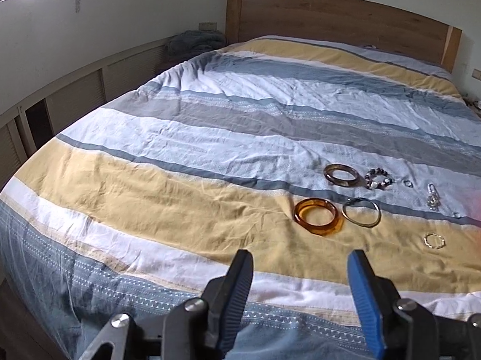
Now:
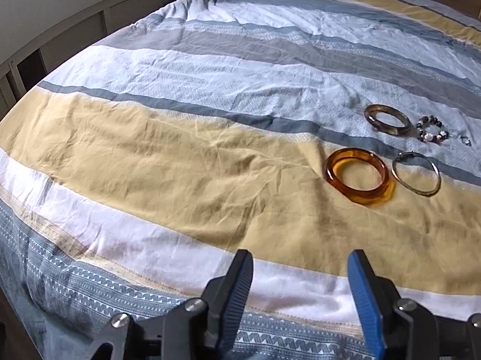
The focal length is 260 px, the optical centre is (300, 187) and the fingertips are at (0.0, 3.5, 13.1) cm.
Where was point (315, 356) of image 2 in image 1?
[286, 325]
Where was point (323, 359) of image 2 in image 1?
[291, 326]
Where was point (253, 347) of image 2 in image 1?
[248, 320]
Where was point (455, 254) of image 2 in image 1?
[388, 263]
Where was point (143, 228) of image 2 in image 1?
[173, 252]
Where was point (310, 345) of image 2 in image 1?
[283, 318]
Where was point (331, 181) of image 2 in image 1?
[297, 221]
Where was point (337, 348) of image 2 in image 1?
[300, 319]
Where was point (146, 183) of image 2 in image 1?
[171, 224]
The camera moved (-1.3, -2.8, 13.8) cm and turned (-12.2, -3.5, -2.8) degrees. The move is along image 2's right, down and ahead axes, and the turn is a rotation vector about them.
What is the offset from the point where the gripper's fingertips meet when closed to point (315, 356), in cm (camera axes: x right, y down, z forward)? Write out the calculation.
Same point in image 1: (286, 325)
Lens distortion: too large to triangulate
Depth by eye ≈ 15.3 cm
Right of the camera ≈ 1.0 cm
Down from the camera ≈ 11.8 cm
Offset = (right, down, depth) - fingertips = (1.0, 11.8, 15.3) - (0.0, 3.5, 13.1) = (1.0, 8.3, 2.2) cm
Would the fingertips close on that exact spot? no
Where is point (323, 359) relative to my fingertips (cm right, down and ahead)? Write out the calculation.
Same point in image 1: (291, 326)
Lens distortion: too large to triangulate
Depth by eye ≈ 15.2 cm
Right of the camera ≈ 1.6 cm
Down from the camera ≈ 12.0 cm
Offset = (right, down, depth) - fingertips = (1.6, 12.0, 15.2) - (0.0, 3.5, 13.1) = (1.6, 8.5, 2.1) cm
Would the fingertips close on that exact spot? no
